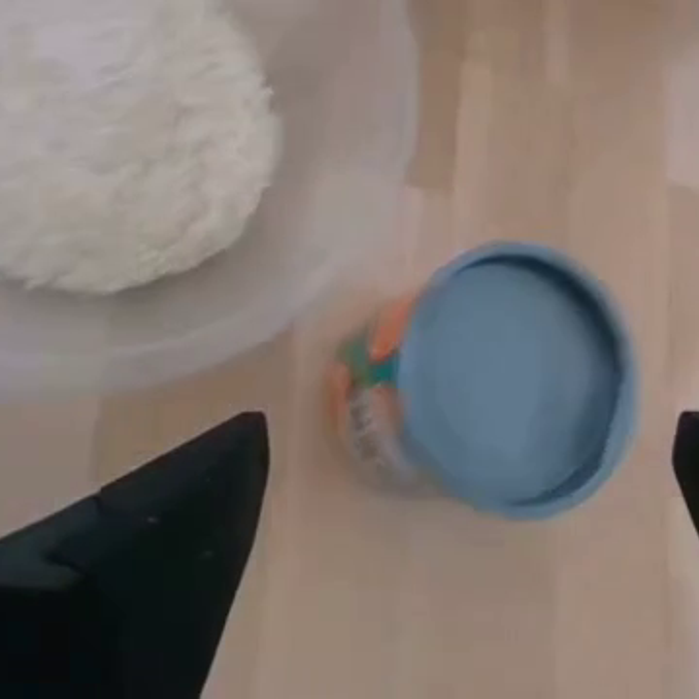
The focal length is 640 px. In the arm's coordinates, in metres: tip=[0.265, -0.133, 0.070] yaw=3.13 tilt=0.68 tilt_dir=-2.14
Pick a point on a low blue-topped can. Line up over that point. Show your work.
Low blue-topped can: pixel (482, 377)
Where the gripper would land: (399, 459)
Gap right in the image ≈ 0.016 m
Gap up in the image ≈ 0.017 m
Image right, in the arm's axes = (cos(yaw), sin(yaw)) = (cos(3.13), sin(3.13)) = (-1.000, 0.012)
Image up, in the arm's axes = (-sin(yaw), cos(yaw)) = (-0.012, -1.000)
Move = gap right × image right + gap up × image up = 0.016 × (-1.000, 0.012) + 0.017 × (-0.012, -1.000) = (-0.016, -0.017) m
Target = tip + move = (0.265, -0.133) + (-0.016, -0.017) = (0.249, -0.150) m
Distance to move = √((-0.016)² + (-0.017)²) = 0.023 m
Lined up to begin with (within 0.02 m)? 0.023 ≥ 0.02, so no
